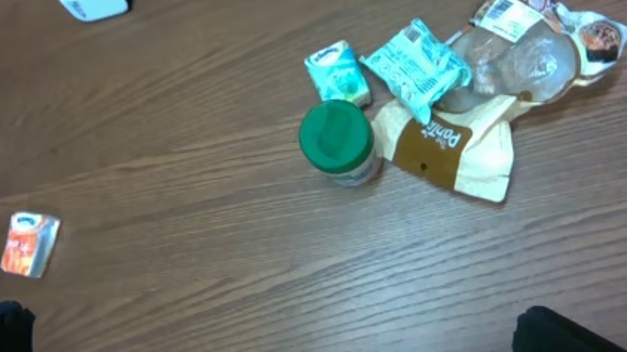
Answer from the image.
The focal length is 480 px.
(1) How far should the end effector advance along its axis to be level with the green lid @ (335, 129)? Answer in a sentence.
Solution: In the gripper's forward direction, the gap from the tips to the green lid @ (335, 129) measures 33.4 centimeters.
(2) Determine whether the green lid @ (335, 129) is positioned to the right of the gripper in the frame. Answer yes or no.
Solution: yes
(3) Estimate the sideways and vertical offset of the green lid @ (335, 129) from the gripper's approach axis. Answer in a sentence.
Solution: In the end effector's frame, pointing the fingers straight at the green lid @ (335, 129) calls for a shift of 4.2 centimeters right and 9.1 centimeters down.
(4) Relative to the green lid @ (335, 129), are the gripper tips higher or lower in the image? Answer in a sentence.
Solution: In the image, the gripper tips appear lower than the green lid @ (335, 129).
